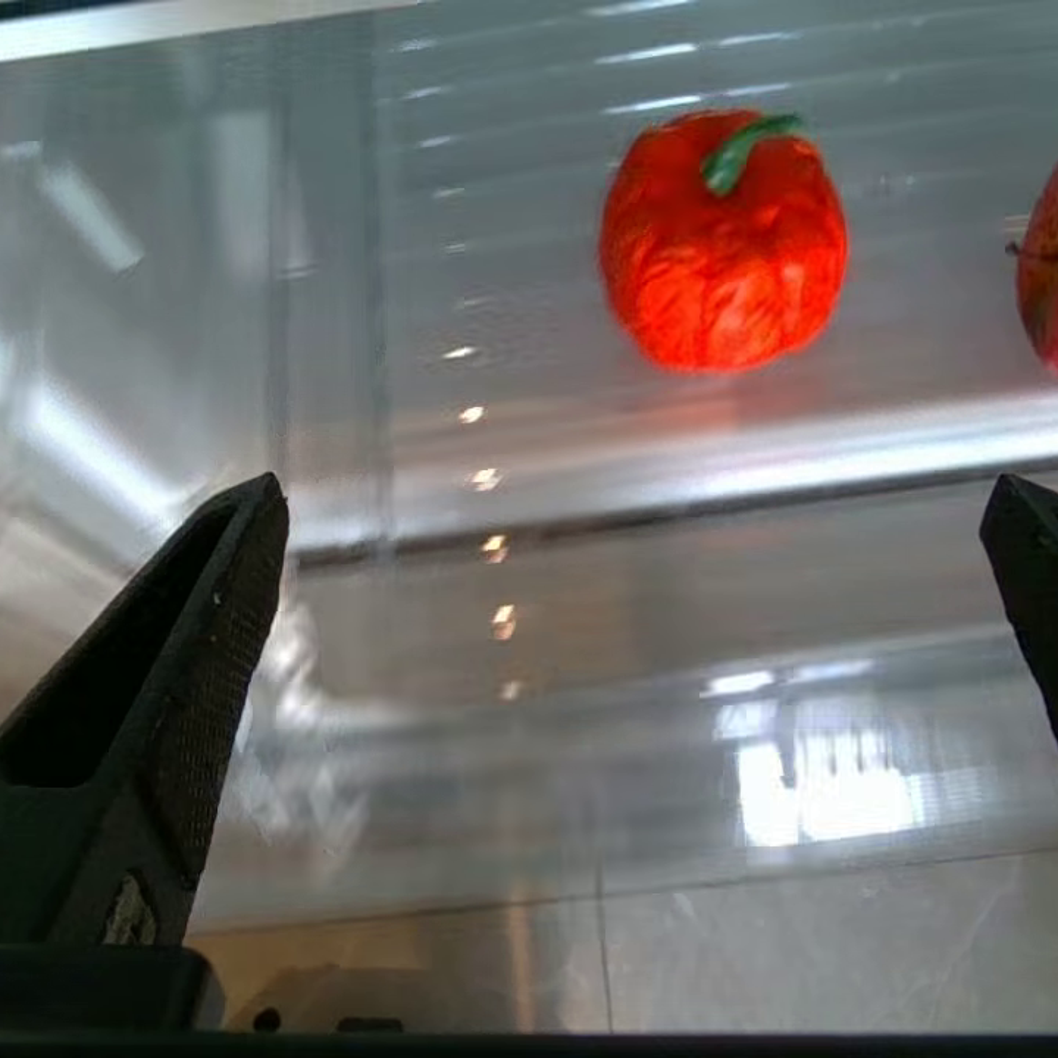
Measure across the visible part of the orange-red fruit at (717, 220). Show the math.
Actual span ≈ 7.7 cm
Edge pixels: (698, 117), (746, 371)
Span in pixels = √((746 - 698)² + (371 - 117)²) = 258 px
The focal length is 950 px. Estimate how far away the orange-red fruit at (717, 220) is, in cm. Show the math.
Depth = focal length · actual span / span in pixels = 950 · 7.7 / 258 = 28.4 cm
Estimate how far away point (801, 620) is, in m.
0.336
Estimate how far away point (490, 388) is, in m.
0.312
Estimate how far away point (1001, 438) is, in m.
0.331
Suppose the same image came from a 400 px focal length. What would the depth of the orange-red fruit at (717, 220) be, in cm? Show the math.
Depth = focal length · actual span / span in pixels = 400 · 7.7 / 258 = 11.9 cm
